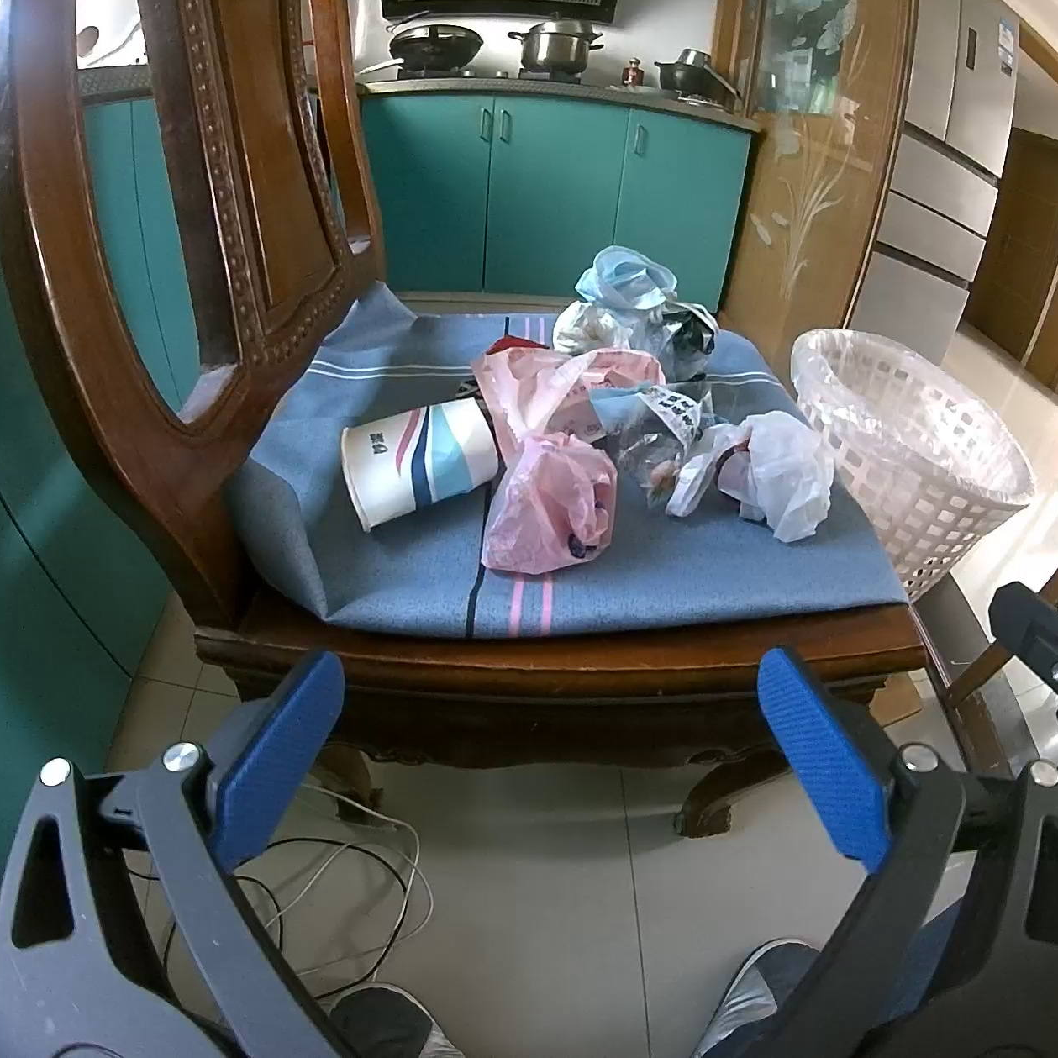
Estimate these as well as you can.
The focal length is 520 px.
Can you tell how far the crumpled white bag at [788, 470] is from the camera?
Answer: About 26.3cm
What's the camera depth reading for the blue mask?
Answer: About 36.9cm
Give me the range from the camera to the paper cup.
Answer: About 27.6cm
